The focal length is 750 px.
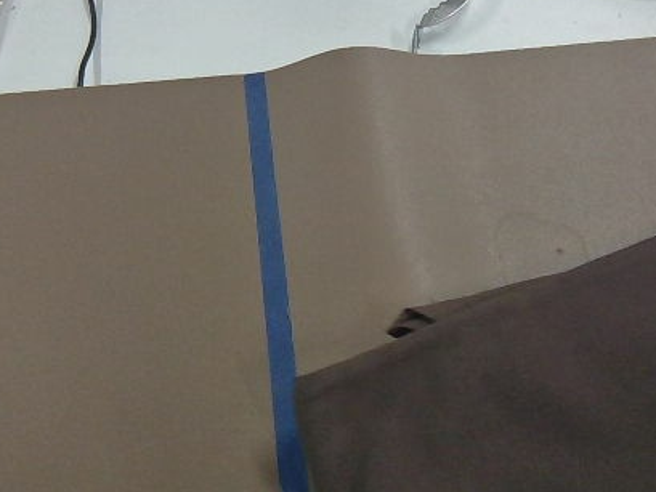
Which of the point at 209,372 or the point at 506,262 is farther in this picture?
the point at 506,262

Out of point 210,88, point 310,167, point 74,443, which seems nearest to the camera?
point 74,443

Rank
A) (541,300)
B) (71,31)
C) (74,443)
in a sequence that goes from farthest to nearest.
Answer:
(71,31) → (541,300) → (74,443)

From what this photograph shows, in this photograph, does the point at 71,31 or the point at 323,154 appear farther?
the point at 71,31

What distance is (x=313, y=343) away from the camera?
0.963 feet

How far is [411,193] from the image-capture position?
32.8 cm

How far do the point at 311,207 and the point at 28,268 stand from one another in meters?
0.12

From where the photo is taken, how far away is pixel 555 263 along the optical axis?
0.31 meters

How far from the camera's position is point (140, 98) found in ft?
1.17

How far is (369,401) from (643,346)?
11.3cm

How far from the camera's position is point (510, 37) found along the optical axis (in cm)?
52.1

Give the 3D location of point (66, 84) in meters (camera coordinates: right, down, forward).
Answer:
(-0.173, -0.107, 0.498)

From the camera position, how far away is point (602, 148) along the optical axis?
0.34 meters

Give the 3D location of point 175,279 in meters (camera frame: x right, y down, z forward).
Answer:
(-0.062, 0.014, 0.308)

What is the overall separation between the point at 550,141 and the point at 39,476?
0.831 ft

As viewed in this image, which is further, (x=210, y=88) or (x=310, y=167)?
(x=210, y=88)

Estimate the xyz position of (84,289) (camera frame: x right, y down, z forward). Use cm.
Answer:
(-9.8, 1.7, 30.6)

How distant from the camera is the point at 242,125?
13.66 inches

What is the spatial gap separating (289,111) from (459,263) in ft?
0.36

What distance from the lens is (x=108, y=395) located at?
0.28 meters

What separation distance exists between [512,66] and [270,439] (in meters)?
0.22

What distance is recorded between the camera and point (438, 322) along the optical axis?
0.950 feet

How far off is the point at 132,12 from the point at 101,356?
322 mm
